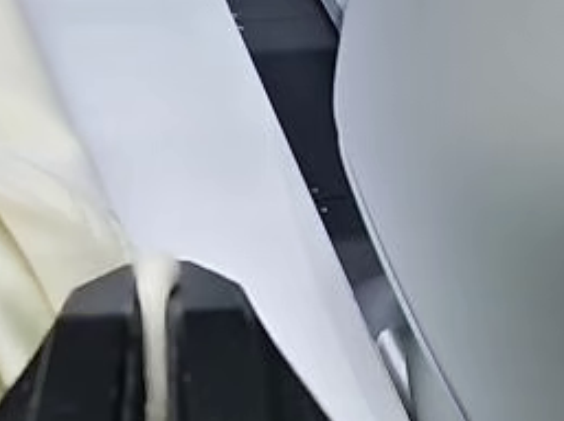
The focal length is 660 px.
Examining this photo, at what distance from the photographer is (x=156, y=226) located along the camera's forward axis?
15.8 centimetres

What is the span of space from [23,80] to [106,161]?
0.103 feet

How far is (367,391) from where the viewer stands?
0.14 metres

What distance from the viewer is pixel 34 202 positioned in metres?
0.10

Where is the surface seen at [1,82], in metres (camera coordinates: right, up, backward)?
(-0.060, 0.027, -0.139)

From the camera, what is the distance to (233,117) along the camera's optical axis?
0.19 m

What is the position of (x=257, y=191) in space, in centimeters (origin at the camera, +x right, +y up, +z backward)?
(-0.6, 0.5, -17.1)

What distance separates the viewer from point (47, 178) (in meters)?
0.11

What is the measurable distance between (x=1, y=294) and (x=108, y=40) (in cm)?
12.4

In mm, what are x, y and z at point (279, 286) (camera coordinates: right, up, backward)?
(-1, -18, -154)

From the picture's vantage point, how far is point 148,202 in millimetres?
162

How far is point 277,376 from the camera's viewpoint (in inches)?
2.70

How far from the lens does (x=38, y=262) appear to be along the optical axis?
99 mm

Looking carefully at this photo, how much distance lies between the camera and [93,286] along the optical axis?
0.278 feet
